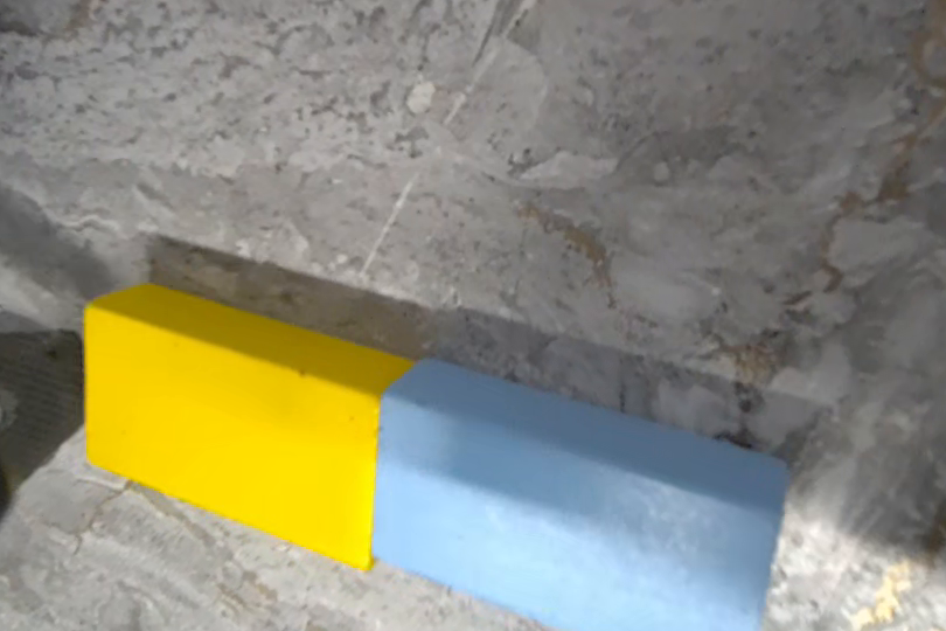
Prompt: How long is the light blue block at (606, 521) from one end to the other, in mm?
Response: 58mm

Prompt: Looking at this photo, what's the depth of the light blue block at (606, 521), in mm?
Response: 108mm

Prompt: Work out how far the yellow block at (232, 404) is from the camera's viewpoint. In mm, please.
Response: 127mm

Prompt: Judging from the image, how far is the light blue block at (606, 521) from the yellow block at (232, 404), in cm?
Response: 6.3cm

